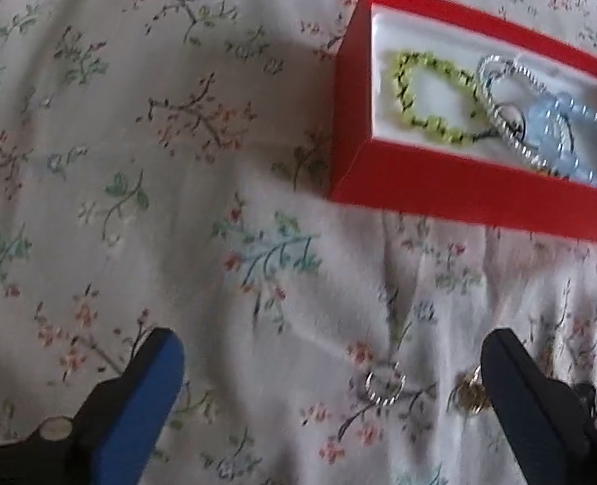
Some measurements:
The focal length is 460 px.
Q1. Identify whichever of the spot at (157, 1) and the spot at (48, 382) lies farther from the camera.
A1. spot at (157, 1)

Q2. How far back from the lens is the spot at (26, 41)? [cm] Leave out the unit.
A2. 22.7

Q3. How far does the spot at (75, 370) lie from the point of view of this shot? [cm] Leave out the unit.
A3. 16.7

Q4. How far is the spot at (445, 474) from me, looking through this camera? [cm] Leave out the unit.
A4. 17.8

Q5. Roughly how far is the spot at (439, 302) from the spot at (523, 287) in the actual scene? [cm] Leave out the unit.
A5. 5.0

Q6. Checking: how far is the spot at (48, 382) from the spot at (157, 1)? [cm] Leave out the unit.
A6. 20.5

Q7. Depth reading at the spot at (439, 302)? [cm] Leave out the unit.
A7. 19.7

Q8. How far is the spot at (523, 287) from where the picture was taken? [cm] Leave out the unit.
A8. 20.9

